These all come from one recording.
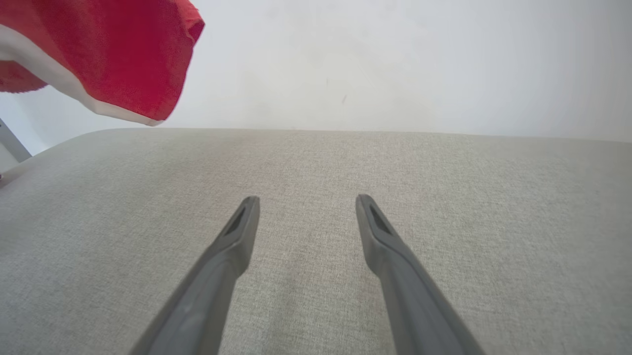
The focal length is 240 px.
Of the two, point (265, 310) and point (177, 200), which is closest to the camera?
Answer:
point (265, 310)
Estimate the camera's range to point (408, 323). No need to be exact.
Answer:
approximately 6 cm
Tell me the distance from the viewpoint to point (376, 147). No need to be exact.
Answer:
approximately 30 cm
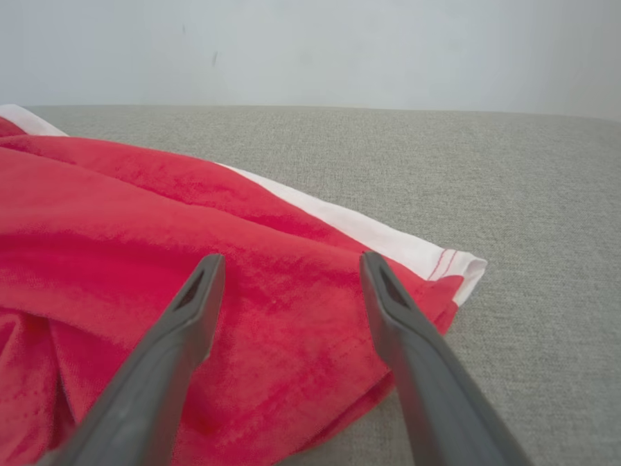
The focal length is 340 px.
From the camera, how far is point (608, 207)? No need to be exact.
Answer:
approximately 20 cm
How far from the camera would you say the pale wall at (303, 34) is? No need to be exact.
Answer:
approximately 43 cm
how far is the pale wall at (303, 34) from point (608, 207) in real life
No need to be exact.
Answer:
approximately 37 cm
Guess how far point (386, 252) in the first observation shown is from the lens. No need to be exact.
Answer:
approximately 8 cm
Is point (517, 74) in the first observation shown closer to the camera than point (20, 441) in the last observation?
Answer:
no
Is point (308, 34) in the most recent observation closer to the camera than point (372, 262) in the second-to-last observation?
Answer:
no
